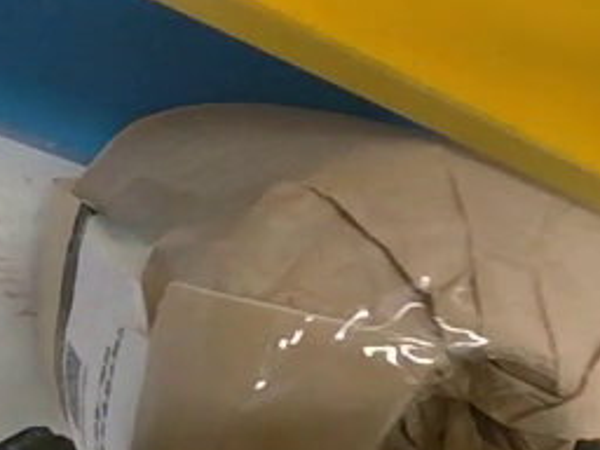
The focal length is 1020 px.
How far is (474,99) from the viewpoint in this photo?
5.04 inches

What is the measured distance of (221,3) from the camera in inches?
4.63

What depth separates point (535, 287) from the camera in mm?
152

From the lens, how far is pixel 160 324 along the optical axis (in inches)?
5.58

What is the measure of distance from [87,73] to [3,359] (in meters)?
0.069

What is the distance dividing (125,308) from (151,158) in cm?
3.5

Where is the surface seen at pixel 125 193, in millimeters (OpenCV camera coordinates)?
(-30, -5, 182)

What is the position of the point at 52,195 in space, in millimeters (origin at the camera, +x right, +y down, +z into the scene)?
(-58, -6, 245)

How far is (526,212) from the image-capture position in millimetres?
150

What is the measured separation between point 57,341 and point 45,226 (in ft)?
0.100

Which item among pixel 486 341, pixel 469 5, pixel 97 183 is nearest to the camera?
pixel 469 5

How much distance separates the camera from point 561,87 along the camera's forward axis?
13.4 centimetres

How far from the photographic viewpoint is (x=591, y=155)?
5.36 inches

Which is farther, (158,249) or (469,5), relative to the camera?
(158,249)

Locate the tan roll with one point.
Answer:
[394, 423]

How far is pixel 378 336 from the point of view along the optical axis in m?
0.142

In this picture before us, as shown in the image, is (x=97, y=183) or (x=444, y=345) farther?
(x=97, y=183)

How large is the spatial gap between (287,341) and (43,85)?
122mm
